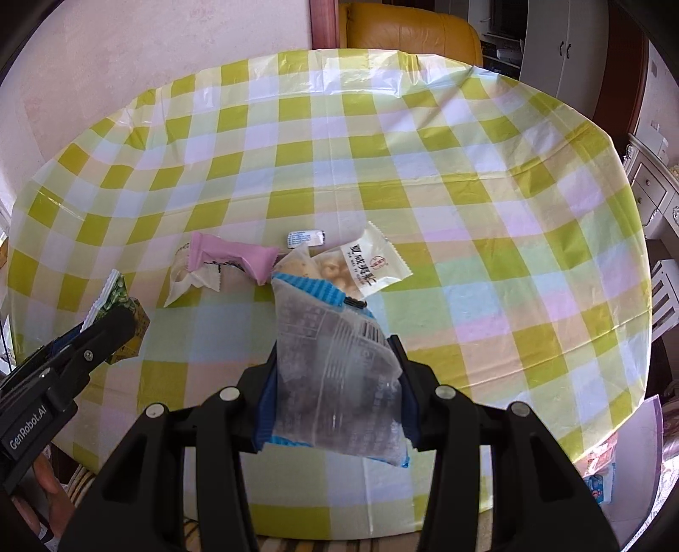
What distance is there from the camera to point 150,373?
182 millimetres

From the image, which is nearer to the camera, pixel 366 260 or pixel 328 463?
pixel 328 463

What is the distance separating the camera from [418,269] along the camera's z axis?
0.237 meters

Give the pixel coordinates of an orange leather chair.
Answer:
(407, 30)

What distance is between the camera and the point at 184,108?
355 mm

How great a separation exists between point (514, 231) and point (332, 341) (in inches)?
11.06

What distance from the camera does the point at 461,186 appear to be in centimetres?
30.1

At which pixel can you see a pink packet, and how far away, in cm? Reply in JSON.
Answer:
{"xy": [231, 257], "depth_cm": 21.1}

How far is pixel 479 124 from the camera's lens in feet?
1.079

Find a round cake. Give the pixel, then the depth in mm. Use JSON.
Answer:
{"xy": [180, 276], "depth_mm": 213}

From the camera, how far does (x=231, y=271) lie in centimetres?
24.4

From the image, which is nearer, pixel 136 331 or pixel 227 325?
pixel 136 331

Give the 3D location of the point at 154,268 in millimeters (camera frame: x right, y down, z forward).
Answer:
(-217, -14, 255)

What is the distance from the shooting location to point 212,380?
182 mm

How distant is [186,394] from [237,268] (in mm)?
130

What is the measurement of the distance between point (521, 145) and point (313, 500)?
48.3 centimetres

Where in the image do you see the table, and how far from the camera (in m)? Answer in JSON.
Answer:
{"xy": [487, 178], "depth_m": 0.299}

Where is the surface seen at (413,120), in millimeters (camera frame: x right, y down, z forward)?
(125, -264, 362)

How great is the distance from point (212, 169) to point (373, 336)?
0.388 meters

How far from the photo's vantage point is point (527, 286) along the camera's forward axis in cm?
21.8

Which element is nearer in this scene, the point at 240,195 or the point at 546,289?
the point at 546,289
